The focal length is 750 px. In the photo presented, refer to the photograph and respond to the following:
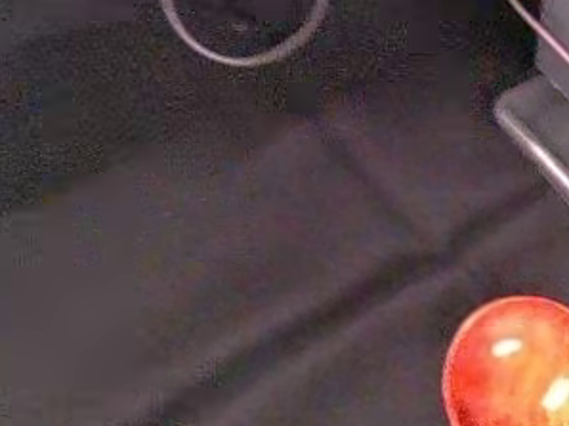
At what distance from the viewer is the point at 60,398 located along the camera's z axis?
1.148 ft

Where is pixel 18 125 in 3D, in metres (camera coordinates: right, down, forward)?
(-0.149, -0.049, 0.447)

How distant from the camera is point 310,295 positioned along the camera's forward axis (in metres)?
0.354

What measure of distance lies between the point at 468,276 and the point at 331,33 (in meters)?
0.174

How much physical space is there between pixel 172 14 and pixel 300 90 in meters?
0.105

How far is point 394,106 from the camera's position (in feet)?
1.313

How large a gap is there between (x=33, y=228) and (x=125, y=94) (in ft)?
0.305

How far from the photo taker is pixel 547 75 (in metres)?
0.344

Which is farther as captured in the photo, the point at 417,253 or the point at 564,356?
the point at 417,253

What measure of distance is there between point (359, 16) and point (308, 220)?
0.458 ft

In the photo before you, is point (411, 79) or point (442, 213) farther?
point (411, 79)

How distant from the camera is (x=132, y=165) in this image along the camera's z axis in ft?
1.364

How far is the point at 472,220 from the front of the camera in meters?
0.355

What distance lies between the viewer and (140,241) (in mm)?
388

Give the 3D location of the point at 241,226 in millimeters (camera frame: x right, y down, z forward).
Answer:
(-20, 7, 381)

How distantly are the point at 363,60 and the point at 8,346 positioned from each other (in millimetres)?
235

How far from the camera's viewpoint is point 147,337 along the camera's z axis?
35.9 cm

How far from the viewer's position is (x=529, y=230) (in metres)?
0.345

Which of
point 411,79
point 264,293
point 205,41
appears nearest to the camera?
point 264,293

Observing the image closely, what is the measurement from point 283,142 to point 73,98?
0.132 metres

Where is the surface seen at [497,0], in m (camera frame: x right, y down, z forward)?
(0.123, -0.123, 0.427)

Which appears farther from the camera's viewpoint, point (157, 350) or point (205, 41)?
point (205, 41)

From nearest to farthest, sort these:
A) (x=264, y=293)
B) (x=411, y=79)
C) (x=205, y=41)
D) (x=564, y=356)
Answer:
(x=564, y=356), (x=264, y=293), (x=411, y=79), (x=205, y=41)
